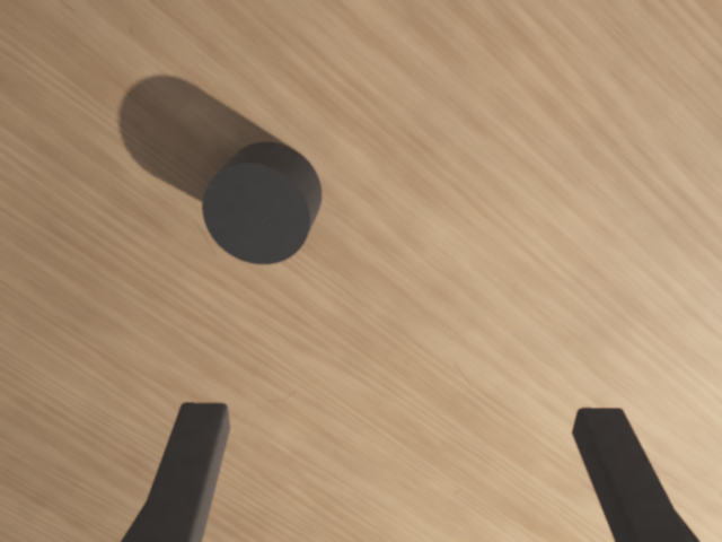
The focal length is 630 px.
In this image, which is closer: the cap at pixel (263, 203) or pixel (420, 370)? cap at pixel (263, 203)
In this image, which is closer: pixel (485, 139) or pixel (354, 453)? pixel (485, 139)
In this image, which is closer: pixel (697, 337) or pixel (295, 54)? pixel (295, 54)
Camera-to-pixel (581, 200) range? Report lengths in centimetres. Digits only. 22.3
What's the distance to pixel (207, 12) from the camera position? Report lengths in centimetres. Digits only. 20.8
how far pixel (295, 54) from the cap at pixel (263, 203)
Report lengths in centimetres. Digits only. 5.1
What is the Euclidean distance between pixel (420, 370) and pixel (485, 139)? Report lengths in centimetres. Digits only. 10.3
